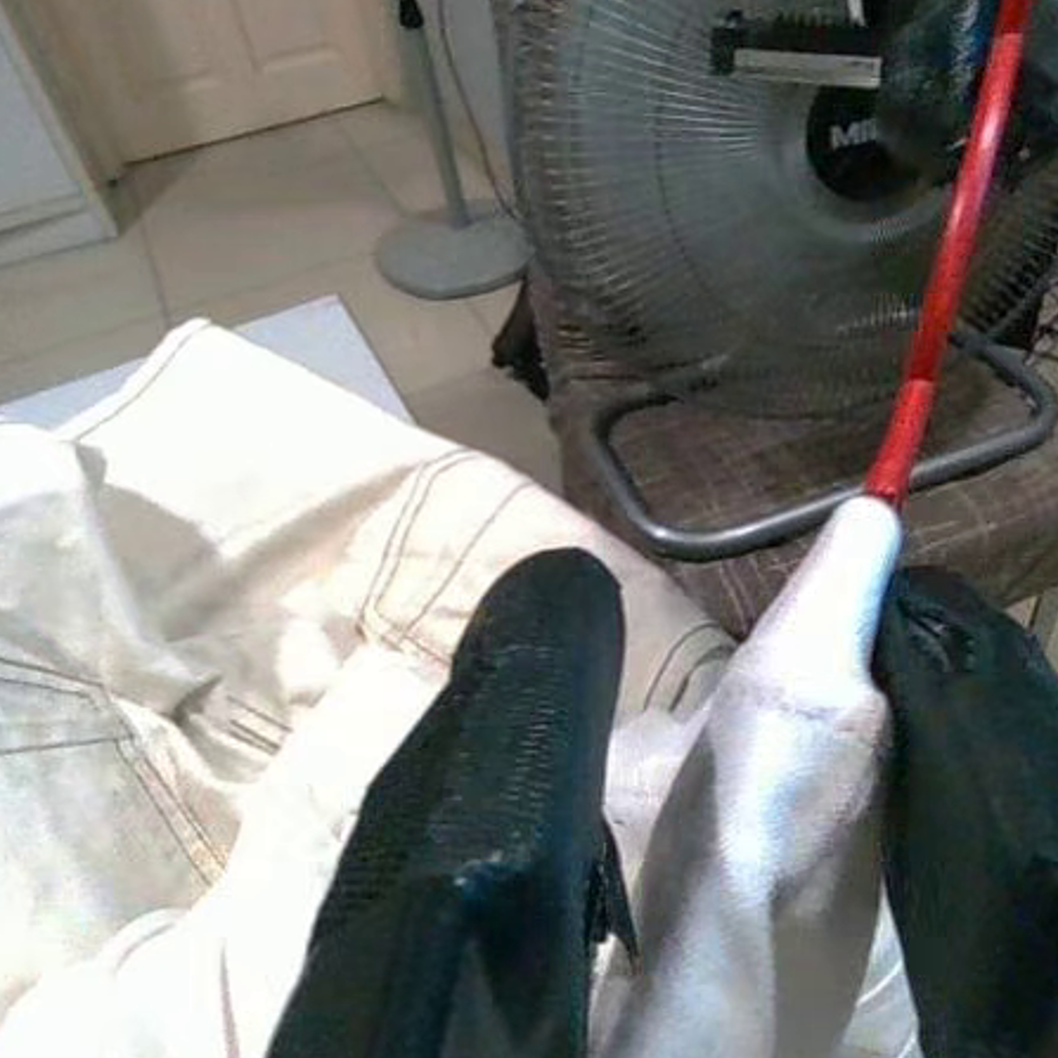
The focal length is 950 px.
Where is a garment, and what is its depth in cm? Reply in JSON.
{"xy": [763, 902], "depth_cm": 7.9}
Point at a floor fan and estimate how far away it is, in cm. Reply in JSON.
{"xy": [786, 166], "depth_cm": 62.8}
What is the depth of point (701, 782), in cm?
8.3
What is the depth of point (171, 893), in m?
0.289
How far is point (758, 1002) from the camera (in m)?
0.080
